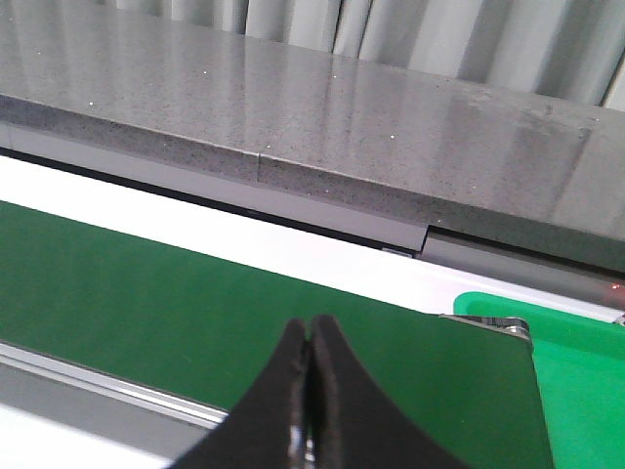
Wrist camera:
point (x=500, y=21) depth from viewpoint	102.8 cm
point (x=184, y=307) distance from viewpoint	38.6 cm
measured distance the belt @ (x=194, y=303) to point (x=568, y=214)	43.9 cm
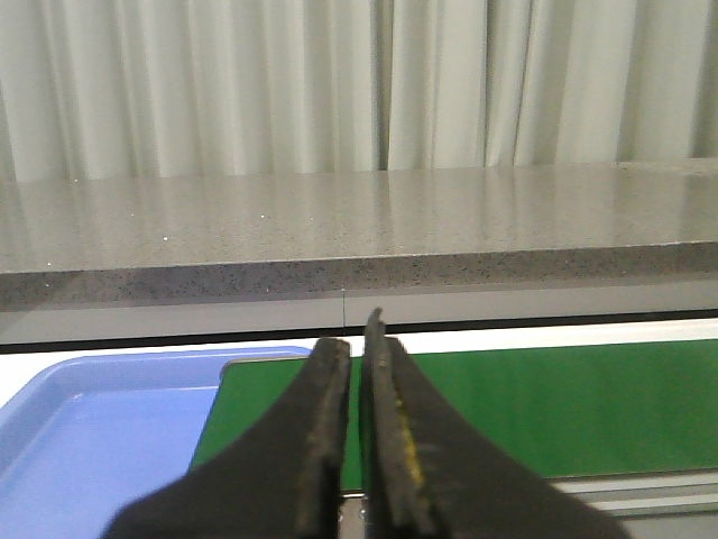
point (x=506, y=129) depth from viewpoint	119.2 cm
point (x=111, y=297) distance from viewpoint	61.2 cm
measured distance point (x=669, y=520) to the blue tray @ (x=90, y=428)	44.0 cm
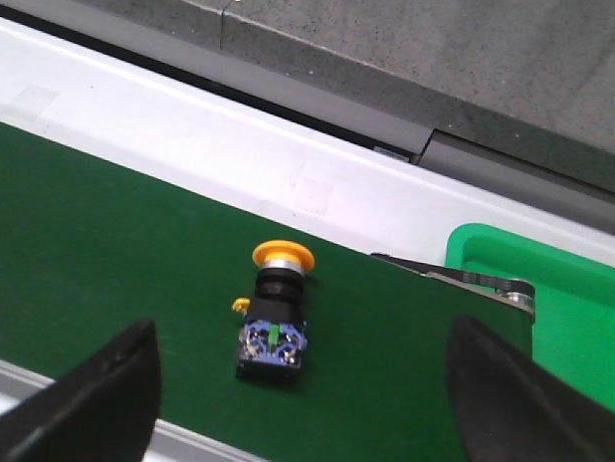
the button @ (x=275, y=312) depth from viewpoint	27.4 cm
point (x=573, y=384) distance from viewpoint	7.4 cm
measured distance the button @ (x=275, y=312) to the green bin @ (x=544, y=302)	27.5 cm
